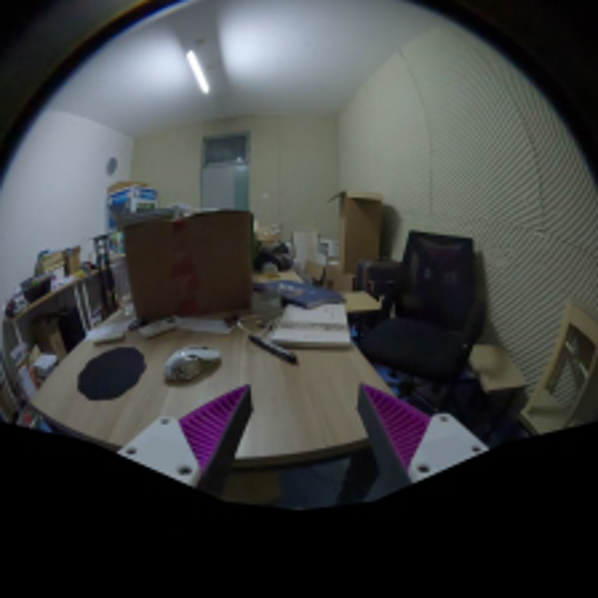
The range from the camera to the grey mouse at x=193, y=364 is 0.40 m.
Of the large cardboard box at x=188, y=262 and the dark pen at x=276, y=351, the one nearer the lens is the dark pen.
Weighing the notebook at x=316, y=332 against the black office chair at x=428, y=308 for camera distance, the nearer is the notebook.
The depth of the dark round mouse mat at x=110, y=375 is 0.36 m.
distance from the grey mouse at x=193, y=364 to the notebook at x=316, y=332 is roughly 0.28 m
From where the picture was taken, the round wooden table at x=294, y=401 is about 0.34 m away.
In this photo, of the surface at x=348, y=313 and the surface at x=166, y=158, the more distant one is the surface at x=166, y=158.
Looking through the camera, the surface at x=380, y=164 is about 2.24 m away.
